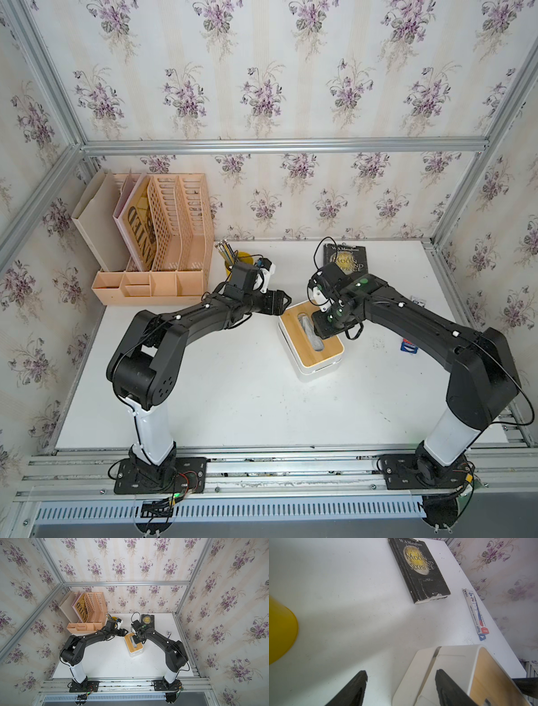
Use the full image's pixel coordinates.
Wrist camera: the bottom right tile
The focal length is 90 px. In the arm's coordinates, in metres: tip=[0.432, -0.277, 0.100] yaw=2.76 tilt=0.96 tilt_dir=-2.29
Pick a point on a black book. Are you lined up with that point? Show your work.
Black book: pixel (421, 570)
Spot straight below the gripper: (380, 670)
Offset right in the picture ≈ 0.101 m
Offset up in the picture ≈ 0.261 m
Picture right, in the arm's axes = (cos(yaw), sin(yaw)) = (cos(2.76), sin(2.76)) = (-0.928, 0.372)
Picture up, in the arm's axes = (-sin(yaw), cos(yaw)) = (-0.372, -0.928)
Move = offset right × picture right + offset up × picture up = 0.101 × (-0.928, 0.372) + 0.261 × (-0.372, -0.928) = (-0.191, -0.205) m
Goal = tip + move = (0.432, -0.277) + (-0.191, -0.205) = (0.241, -0.482) m
Distance to move = √((-0.191)² + (-0.205)²) = 0.280 m
Lined up (within 0.02 m)? 0.280 ≥ 0.02, so no
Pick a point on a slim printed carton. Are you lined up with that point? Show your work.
Slim printed carton: pixel (476, 613)
Spot straight below the gripper: (380, 670)
Offset right in the picture ≈ 0.351 m
Offset up in the picture ≈ 0.174 m
Picture right, in the arm's axes = (cos(yaw), sin(yaw)) = (cos(2.76), sin(2.76)) = (-0.928, 0.372)
Picture up, in the arm's axes = (-sin(yaw), cos(yaw)) = (-0.372, -0.928)
Move = offset right × picture right + offset up × picture up = 0.351 × (-0.928, 0.372) + 0.174 × (-0.372, -0.928) = (-0.390, -0.031) m
Goal = tip + move = (0.432, -0.277) + (-0.390, -0.031) = (0.042, -0.308) m
Distance to move = √((-0.390)² + (-0.031)²) = 0.391 m
Lined up (within 0.02 m)? 0.391 ≥ 0.02, so no
